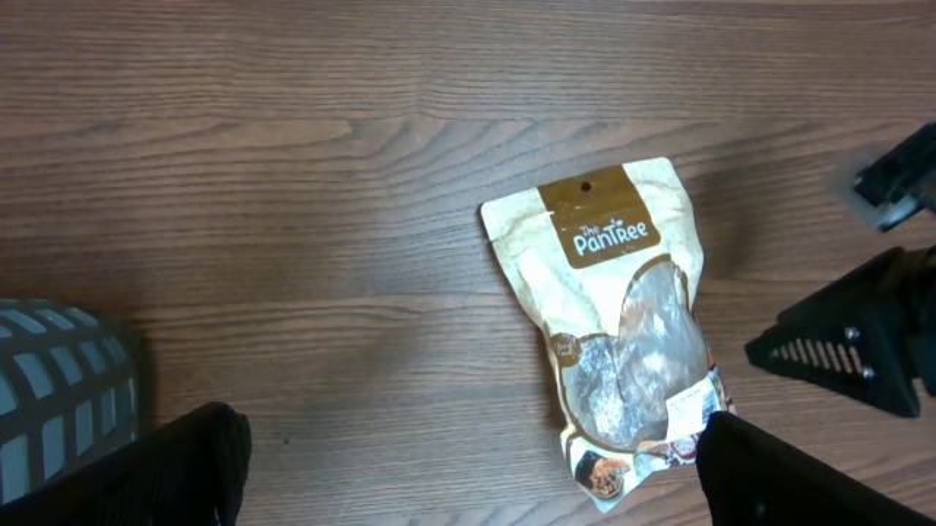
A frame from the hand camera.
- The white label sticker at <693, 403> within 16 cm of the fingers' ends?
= No.
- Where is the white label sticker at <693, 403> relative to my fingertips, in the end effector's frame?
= 14.1 cm to the right, then 13.8 cm down, then 15.9 cm forward.
